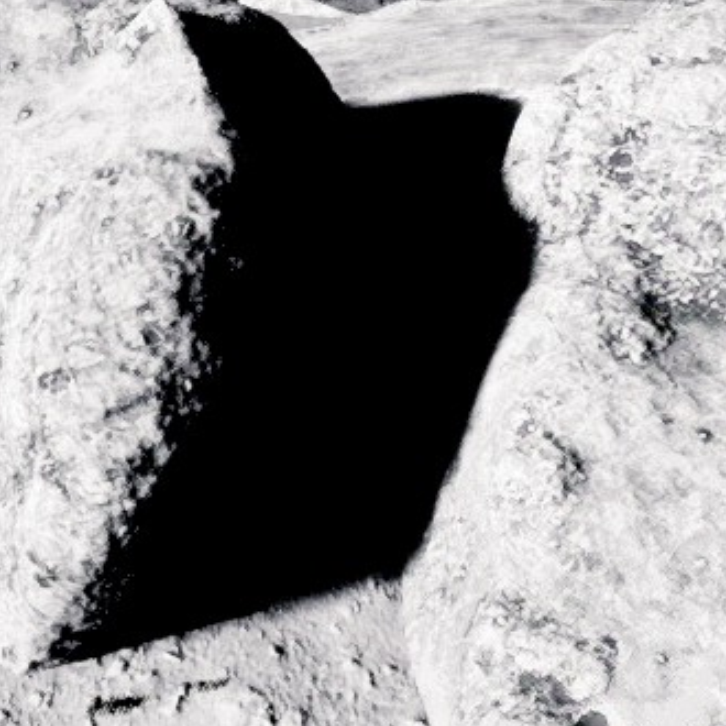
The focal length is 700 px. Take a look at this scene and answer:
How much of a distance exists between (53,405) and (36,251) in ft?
1.81

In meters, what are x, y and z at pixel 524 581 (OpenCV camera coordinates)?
(0.45, 0.60, 2.14)

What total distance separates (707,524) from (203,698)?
1.66 metres

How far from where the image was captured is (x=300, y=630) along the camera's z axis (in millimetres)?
2639

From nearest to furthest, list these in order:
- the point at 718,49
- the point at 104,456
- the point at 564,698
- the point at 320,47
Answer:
the point at 564,698 < the point at 104,456 < the point at 718,49 < the point at 320,47

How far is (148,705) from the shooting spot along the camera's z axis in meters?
2.43

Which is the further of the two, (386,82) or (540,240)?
(386,82)

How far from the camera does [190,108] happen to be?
2.38 meters

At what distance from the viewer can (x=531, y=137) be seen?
303 centimetres

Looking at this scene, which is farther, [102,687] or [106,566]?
[102,687]

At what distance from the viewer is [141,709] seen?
2421 millimetres

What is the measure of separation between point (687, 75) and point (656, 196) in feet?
1.60

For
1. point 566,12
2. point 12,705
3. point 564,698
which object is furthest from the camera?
point 566,12

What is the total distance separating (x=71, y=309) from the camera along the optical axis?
6.71 feet

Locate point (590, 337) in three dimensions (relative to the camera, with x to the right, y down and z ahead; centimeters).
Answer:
(77, -10, 248)

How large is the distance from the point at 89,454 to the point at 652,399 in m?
1.76

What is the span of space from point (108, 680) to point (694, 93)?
298cm

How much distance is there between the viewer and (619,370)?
241 cm

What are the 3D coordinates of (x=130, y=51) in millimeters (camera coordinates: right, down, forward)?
(-929, -1246, 2612)

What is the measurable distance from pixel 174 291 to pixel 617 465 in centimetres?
142

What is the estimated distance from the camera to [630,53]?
2.88m

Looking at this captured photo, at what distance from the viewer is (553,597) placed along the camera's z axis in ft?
6.85

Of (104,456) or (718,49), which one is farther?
(718,49)
